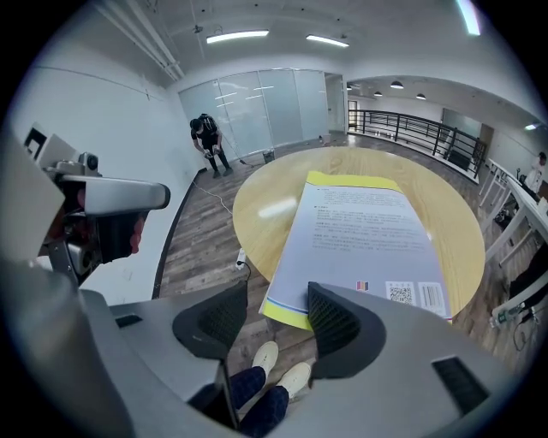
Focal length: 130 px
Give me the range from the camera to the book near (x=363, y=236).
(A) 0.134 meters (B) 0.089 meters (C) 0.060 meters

A

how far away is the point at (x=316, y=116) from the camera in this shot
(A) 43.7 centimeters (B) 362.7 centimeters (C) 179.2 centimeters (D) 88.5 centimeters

B

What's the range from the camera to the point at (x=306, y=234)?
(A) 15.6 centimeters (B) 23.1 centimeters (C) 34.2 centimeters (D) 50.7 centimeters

A

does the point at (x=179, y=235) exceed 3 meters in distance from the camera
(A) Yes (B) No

B

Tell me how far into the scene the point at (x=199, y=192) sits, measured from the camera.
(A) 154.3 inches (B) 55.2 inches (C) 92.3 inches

C

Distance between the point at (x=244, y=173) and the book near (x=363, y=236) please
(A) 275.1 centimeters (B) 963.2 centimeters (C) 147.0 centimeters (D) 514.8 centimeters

A

